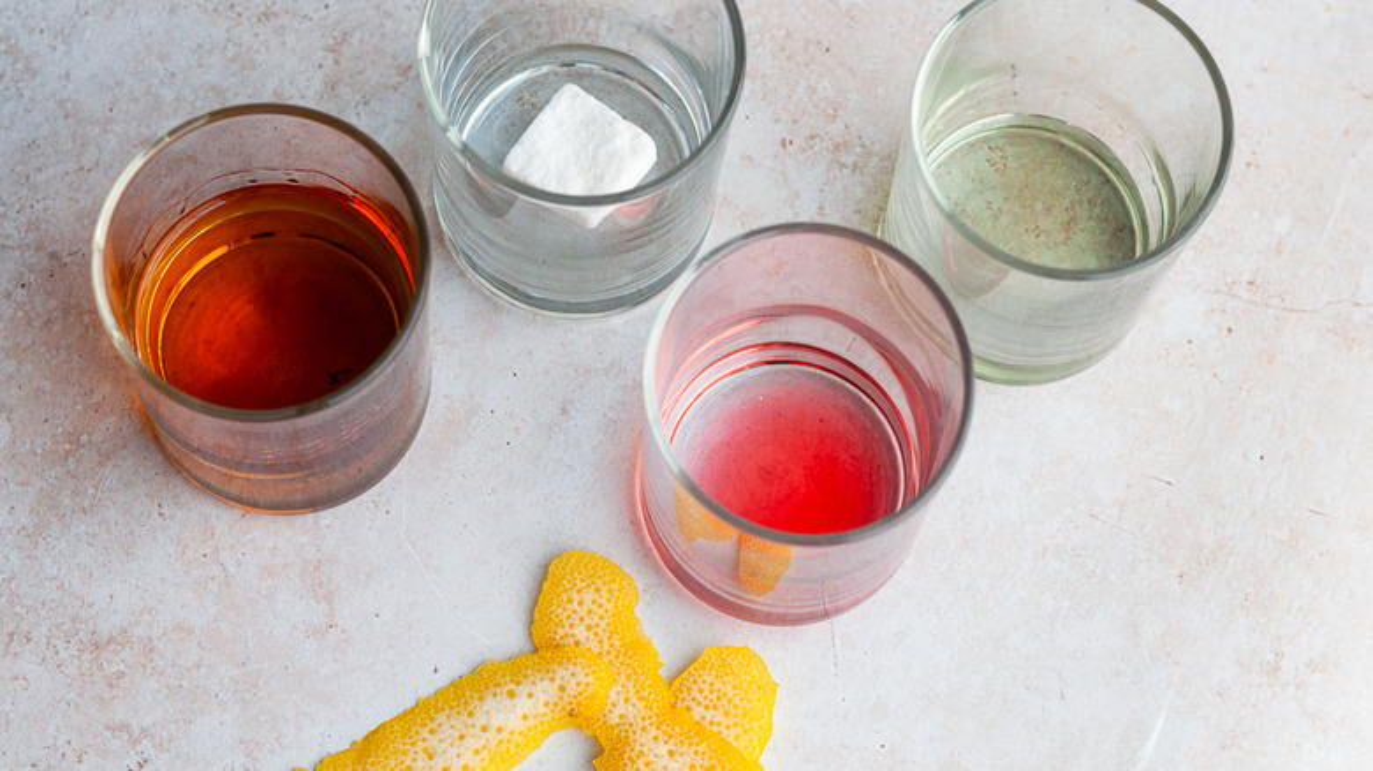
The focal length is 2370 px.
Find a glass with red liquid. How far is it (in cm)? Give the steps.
Position in the image: (798, 421)
Opposite edges: (745, 618), (847, 231)
Apparent size = √((847 − 745)² + (618 − 231)²) = 400 px
Real size ≈ 9.9 cm
Depth = focal length × real size ÷ apparent size = 2370 × 9.9 ÷ 400 = 58.7 cm
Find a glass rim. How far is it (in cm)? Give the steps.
Position in the image: (187, 131)
Opposite edges: (92, 279), (426, 247)
Apparent size = √((426 − 92)² + (279 − 247)²) = 336 px
Real size ≈ 7.6 cm
Depth = focal length × real size ÷ apparent size = 2370 × 7.6 ÷ 336 = 53.6 cm
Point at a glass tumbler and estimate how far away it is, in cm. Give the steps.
Position in the image: (268, 305)
Opposite edges: (222, 111), (321, 506)
Apparent size = √((321 − 222)² + (506 − 111)²) = 407 px
Real size ≈ 9.8 cm
Depth = focal length × real size ÷ apparent size = 2370 × 9.8 ÷ 407 = 57.1 cm
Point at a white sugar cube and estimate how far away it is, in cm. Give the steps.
Position in the image: (581, 152)
Opposite edges: (514, 145), (657, 161)
Apparent size = √((657 − 514)² + (161 − 145)²) = 144 px
Real size ≈ 3.6 cm
Depth = focal length × real size ÷ apparent size = 2370 × 3.6 ÷ 144 = 59.2 cm
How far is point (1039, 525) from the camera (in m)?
0.601
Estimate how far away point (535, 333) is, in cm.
60.5
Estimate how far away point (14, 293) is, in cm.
59.6
